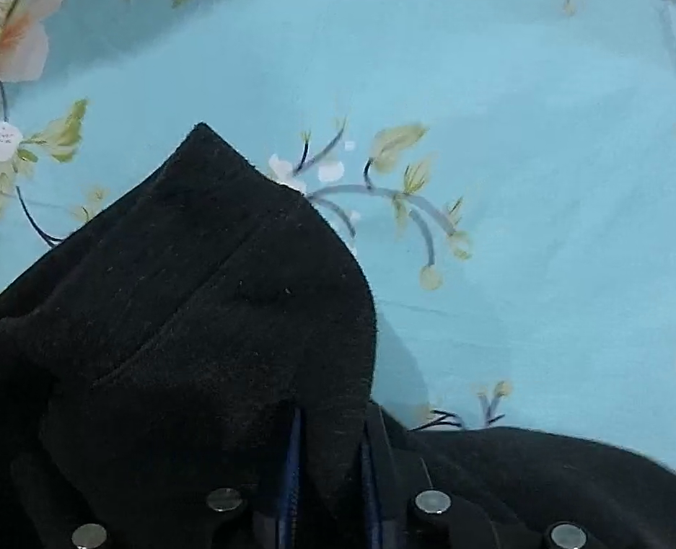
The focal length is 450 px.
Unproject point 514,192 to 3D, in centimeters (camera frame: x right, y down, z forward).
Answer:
(8.9, -4.2, 20.9)

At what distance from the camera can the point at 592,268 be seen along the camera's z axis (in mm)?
208

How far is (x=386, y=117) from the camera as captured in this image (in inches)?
8.27

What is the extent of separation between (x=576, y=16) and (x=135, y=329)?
0.287 m

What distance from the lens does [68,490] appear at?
14.4cm

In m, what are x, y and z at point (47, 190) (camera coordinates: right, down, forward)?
(-0.149, -0.046, 0.192)

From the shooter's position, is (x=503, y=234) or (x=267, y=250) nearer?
(x=267, y=250)

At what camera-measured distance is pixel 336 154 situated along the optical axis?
0.680 feet

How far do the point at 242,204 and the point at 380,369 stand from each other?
0.093 m

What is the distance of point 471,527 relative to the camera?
0.228ft

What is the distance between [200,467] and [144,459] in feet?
0.076

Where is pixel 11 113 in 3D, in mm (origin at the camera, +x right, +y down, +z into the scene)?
(-189, -99, 197)

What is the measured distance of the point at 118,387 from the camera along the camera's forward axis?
141mm

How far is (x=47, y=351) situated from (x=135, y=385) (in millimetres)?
40

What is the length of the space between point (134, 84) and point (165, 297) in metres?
0.137

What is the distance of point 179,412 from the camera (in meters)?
0.140

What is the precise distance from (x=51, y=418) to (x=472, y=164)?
22.5 centimetres

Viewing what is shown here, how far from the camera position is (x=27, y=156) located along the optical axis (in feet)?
0.635

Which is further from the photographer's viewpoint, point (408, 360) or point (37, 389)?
point (408, 360)

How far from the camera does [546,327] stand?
0.201 metres

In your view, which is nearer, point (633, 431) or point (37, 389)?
point (37, 389)
